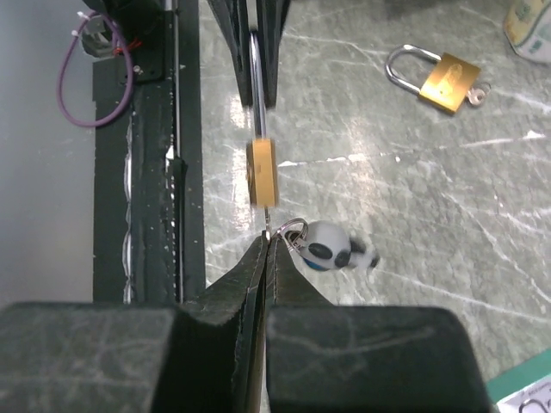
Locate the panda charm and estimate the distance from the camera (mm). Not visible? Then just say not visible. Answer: (331,249), 157 mm
